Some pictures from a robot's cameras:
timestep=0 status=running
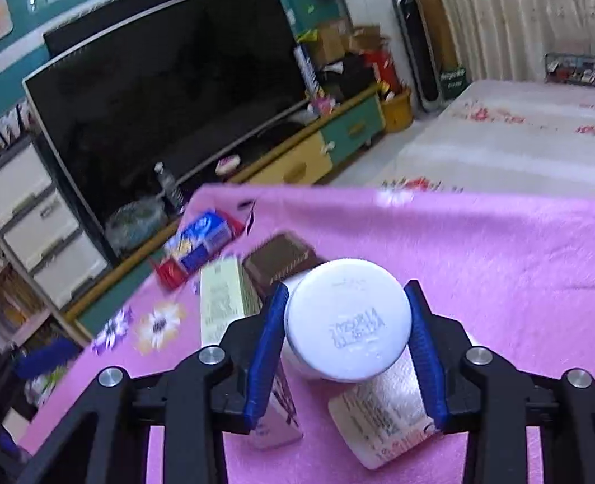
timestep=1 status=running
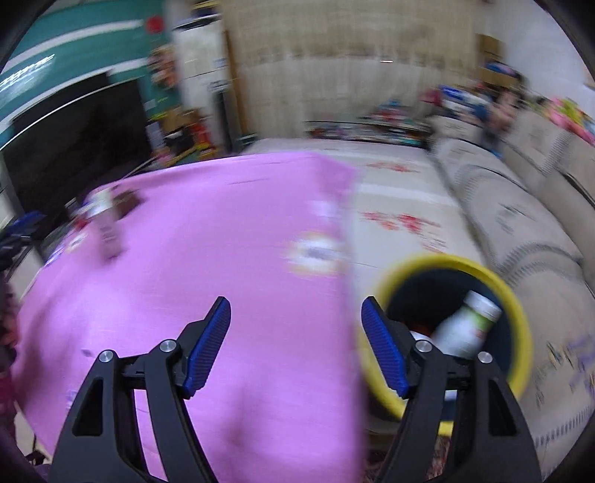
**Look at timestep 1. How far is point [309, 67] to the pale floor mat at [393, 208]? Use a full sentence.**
The distance separating point [309, 67] and the pale floor mat at [393, 208] is roughly 208.9 cm.

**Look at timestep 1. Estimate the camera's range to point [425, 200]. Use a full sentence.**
The camera depth at point [425, 200] is 123.8 cm.

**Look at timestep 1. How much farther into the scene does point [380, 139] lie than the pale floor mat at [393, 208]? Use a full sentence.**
With the pale floor mat at [393, 208] set to zero depth, point [380, 139] sits at 86.2 cm.

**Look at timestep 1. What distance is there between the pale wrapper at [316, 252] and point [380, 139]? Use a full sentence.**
The Euclidean distance from the pale wrapper at [316, 252] to point [380, 139] measures 227.9 cm.

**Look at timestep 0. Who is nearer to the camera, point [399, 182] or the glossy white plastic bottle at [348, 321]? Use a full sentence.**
Out of point [399, 182] and the glossy white plastic bottle at [348, 321], closest to the camera is the glossy white plastic bottle at [348, 321].

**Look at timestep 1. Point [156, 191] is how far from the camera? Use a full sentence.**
Point [156, 191] appears at a camera distance of 40.4 cm.

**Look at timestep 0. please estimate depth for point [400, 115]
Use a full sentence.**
The z-distance from the camera to point [400, 115] is 209.0 cm.

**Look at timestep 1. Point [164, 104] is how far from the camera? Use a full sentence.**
Seen from the camera, point [164, 104] lies at a depth of 187.1 cm.

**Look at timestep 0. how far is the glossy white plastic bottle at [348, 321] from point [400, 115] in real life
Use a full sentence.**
The estimated distance from the glossy white plastic bottle at [348, 321] to point [400, 115] is 226.1 cm.

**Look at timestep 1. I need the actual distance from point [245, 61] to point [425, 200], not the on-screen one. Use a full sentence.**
The 3D distance between point [245, 61] and point [425, 200] comes to 257.7 cm.

